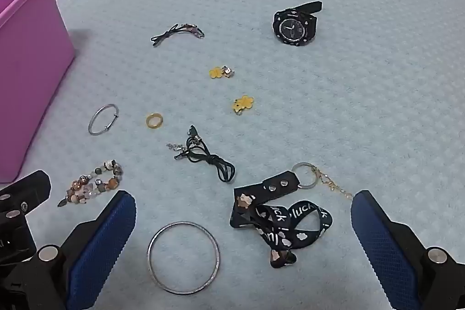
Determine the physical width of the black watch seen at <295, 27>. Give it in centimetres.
I'd say 6.9 cm.
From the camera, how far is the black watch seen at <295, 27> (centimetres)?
The black watch seen at <295, 27> sits about 39.8 cm away.
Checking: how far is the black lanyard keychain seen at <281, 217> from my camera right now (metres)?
0.227 m or so.
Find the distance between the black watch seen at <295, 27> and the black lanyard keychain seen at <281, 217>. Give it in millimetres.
Estimated: 284 mm.
